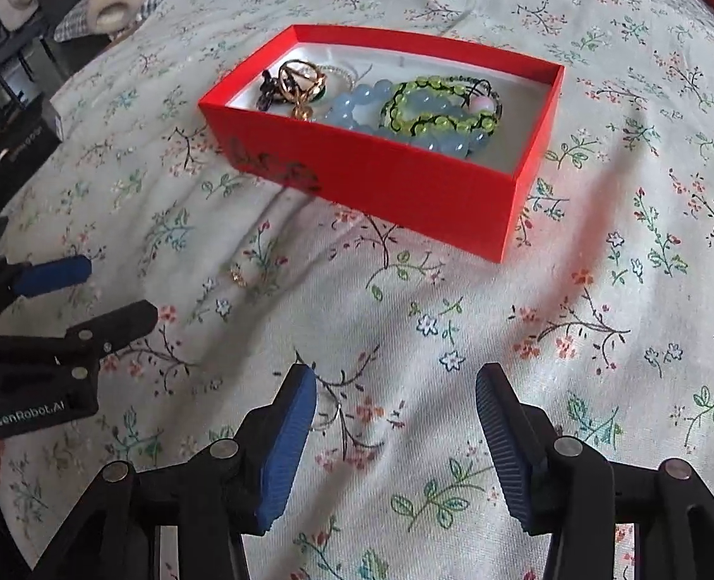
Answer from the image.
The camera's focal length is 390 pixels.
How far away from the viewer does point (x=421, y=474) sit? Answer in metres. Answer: It's roughly 0.137 m from the lens.
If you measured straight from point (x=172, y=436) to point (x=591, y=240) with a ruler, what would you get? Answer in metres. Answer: roughly 0.224 m
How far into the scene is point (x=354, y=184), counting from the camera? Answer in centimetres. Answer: That's 18.3 cm.
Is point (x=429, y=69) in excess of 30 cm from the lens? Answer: no
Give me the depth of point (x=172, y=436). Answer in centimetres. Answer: It's roughly 15.7 cm from the lens.
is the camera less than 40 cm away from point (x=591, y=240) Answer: yes
